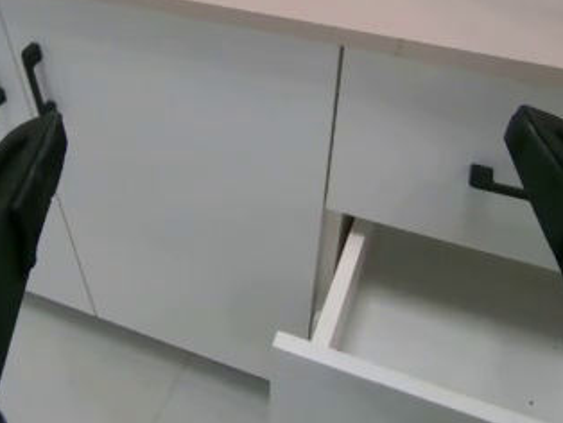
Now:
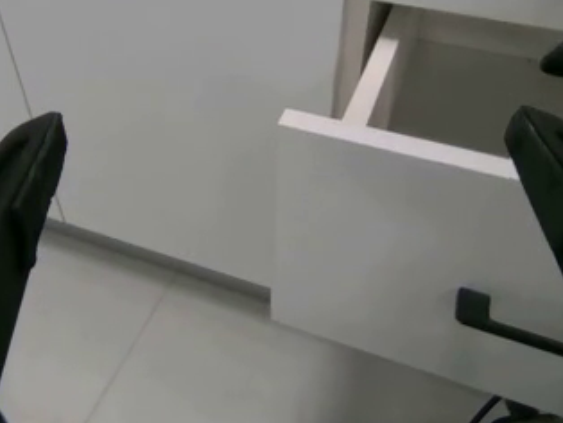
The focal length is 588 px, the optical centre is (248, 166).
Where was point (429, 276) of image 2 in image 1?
out of view
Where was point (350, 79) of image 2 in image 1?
[329, 255]
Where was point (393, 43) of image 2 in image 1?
[359, 241]
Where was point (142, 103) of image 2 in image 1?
[166, 249]
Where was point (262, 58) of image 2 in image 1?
[262, 235]
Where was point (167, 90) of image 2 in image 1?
[187, 244]
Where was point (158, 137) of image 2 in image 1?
[178, 271]
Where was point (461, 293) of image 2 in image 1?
out of view
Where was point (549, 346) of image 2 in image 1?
out of view
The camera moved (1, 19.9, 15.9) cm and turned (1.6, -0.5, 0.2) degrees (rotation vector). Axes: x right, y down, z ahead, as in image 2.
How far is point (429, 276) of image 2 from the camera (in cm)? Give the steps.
Same point in image 1: out of view, so can't triangulate
Depth by eye ≈ 38.1 cm
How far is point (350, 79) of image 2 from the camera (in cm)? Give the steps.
Same point in image 1: (329, 255)
Lens distortion: small
Corrected for the turn = (329, 255) rotated by (-1.6, 0.5, -0.2) degrees = (335, 272)
Shift in y = 272 - 79 = 193 px
Pixels from centre = 272 - 166 = 106 px
Depth = (focal length * move down - pixels from centre * move ahead) / shift = (588 * 19.9 - 106 * 15.9) / 193 = (11701.2 - 1685.4) / 193 = 10015.8 / 193 = 51.9 cm
